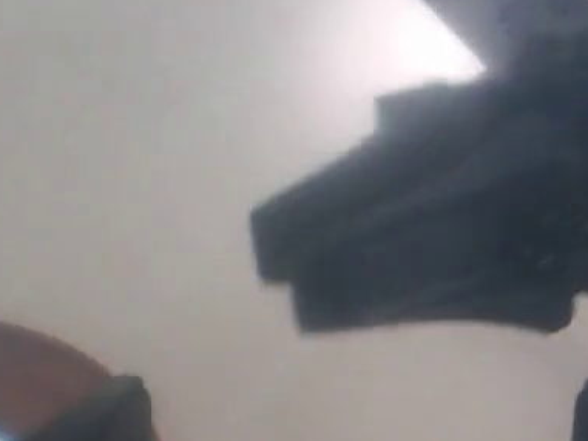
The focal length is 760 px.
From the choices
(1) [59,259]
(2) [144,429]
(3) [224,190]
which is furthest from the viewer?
(3) [224,190]

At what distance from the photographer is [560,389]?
0.516m

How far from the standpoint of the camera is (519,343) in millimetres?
524

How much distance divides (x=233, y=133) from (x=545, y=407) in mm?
279

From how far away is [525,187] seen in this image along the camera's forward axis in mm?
176

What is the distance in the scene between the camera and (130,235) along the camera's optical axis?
16.76 inches

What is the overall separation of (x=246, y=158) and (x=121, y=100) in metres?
0.083

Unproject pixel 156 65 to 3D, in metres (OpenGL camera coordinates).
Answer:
(-0.088, 0.100, -0.510)

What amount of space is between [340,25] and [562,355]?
1.063ft

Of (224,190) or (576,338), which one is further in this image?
(576,338)

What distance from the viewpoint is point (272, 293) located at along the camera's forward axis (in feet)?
1.467

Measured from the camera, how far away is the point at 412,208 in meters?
0.175

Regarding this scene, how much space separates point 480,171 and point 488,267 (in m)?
0.023

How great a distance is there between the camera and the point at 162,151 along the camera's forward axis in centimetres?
47.0

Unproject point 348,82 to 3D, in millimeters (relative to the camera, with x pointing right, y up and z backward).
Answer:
(43, 110, -605)

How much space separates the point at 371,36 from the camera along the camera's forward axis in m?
0.660

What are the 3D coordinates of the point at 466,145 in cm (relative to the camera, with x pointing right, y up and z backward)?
(4.1, 1.8, -17.7)

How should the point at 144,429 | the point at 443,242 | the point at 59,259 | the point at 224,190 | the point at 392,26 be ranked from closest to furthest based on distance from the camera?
the point at 144,429, the point at 443,242, the point at 59,259, the point at 224,190, the point at 392,26

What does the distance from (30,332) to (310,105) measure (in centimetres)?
28.7

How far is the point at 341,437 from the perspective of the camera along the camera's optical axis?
0.412 m

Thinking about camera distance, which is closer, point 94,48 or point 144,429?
point 144,429

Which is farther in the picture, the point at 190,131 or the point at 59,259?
the point at 190,131

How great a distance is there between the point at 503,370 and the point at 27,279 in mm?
302
